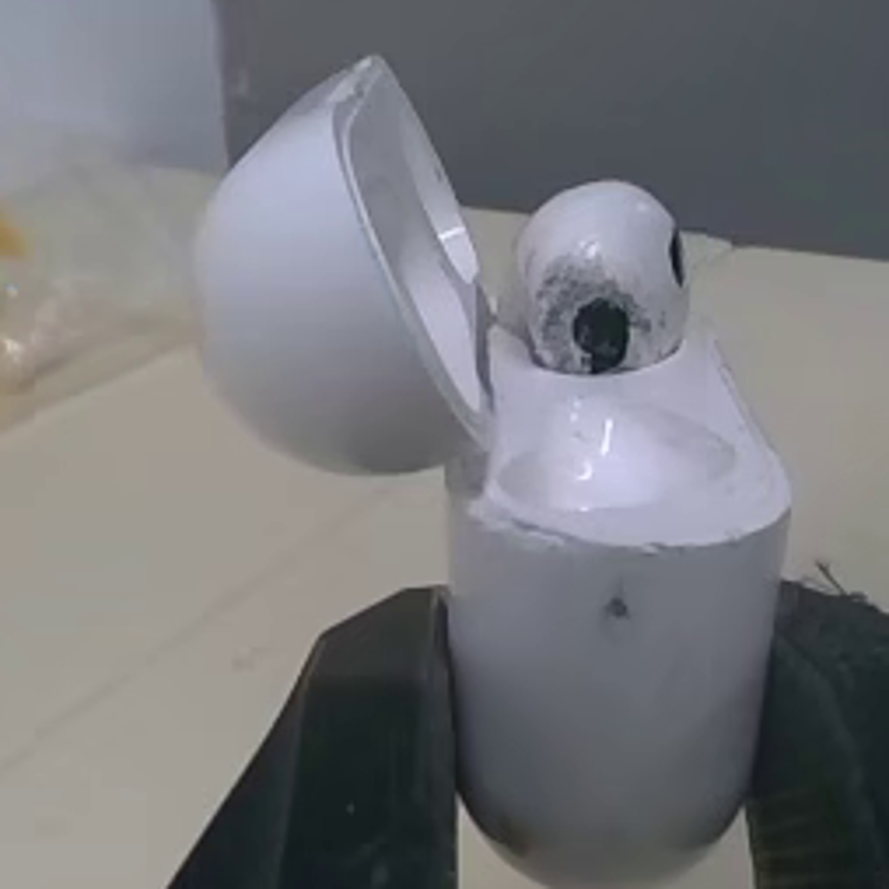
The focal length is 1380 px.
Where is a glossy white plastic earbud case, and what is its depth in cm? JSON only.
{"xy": [617, 491], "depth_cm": 7.6}
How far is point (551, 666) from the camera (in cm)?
7.8
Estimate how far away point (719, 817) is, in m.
0.085
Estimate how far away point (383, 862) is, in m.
0.066
